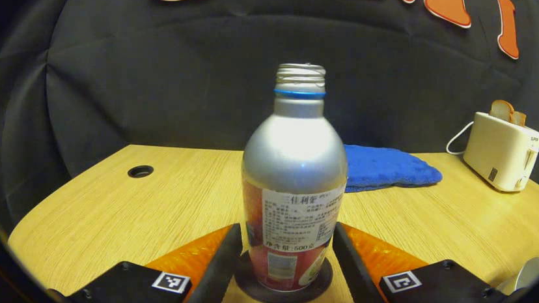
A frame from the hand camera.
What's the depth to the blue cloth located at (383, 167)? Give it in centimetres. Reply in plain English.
In this image, the depth of the blue cloth located at (383, 167) is roughly 33.1 cm.

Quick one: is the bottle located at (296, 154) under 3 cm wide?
no

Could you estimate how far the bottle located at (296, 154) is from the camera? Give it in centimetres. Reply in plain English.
Along the camera's viewing axis, the bottle located at (296, 154) is 9.0 cm out.

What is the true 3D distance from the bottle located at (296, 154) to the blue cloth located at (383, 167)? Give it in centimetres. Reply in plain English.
The distance from the bottle located at (296, 154) to the blue cloth located at (383, 167) is 29.7 cm.

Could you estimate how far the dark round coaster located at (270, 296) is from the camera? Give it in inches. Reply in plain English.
The dark round coaster located at (270, 296) is at a depth of 4.9 in.

